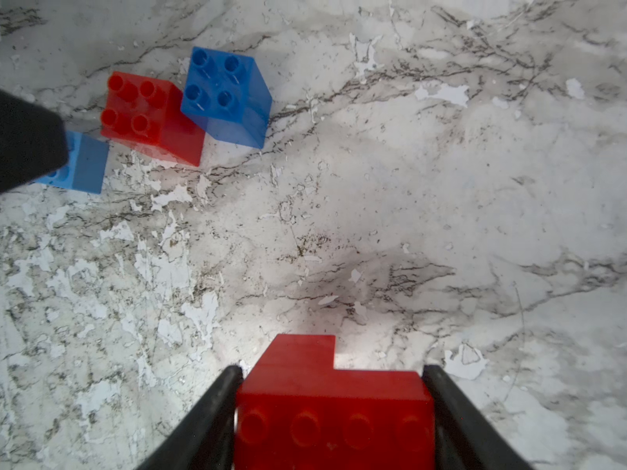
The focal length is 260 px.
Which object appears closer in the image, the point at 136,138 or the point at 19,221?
the point at 136,138

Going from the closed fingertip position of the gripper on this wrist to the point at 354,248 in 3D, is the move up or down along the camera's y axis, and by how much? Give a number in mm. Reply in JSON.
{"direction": "up", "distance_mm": 42}

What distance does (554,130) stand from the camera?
154 millimetres

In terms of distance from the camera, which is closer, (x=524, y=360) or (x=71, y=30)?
(x=524, y=360)

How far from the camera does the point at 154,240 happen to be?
0.572 feet

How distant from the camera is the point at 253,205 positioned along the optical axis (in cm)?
16.9

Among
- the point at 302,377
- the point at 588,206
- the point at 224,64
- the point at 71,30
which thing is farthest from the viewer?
the point at 71,30

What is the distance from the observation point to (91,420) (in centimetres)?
17.6

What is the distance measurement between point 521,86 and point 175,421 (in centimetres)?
29.0

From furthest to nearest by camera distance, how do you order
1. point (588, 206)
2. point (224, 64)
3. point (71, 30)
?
point (71, 30)
point (588, 206)
point (224, 64)

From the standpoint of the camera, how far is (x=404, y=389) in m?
0.072

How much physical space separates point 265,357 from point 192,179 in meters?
0.122

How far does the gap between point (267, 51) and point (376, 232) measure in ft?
0.420

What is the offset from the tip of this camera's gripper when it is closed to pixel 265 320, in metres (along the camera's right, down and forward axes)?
(-0.035, -0.001, 0.072)

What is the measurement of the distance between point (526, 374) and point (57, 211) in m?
0.310

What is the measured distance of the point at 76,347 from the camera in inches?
6.99

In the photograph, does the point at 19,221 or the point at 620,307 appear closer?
the point at 620,307

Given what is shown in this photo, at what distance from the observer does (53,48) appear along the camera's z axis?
18.3cm

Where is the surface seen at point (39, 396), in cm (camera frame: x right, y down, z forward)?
(-17.6, 9.7, 17.9)

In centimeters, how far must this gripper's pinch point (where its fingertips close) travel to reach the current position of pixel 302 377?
2.0

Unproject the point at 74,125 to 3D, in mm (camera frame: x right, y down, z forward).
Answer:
(-157, -67, 181)

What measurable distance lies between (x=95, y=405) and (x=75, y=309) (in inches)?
2.29

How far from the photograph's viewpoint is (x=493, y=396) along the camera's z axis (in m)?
0.154

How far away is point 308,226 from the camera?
166 millimetres

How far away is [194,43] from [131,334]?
0.179 metres

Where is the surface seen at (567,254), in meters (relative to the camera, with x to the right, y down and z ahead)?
(0.153, 0.011, 0.151)

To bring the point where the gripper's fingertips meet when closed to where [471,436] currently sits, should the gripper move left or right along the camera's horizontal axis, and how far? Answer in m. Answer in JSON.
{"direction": "right", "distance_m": 0.027}
